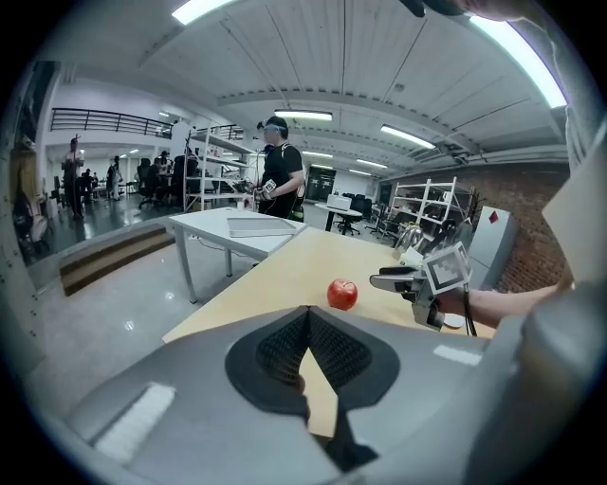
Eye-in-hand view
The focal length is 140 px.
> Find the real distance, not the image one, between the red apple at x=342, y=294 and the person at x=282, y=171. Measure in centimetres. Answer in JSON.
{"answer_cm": 114.6}
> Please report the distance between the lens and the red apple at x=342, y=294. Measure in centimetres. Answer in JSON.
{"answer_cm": 32.3}
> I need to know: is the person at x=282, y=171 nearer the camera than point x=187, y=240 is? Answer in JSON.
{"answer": true}
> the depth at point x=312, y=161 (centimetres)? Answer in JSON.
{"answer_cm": 520.9}
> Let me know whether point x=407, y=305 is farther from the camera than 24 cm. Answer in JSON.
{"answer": true}
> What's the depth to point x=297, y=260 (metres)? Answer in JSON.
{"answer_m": 0.559}
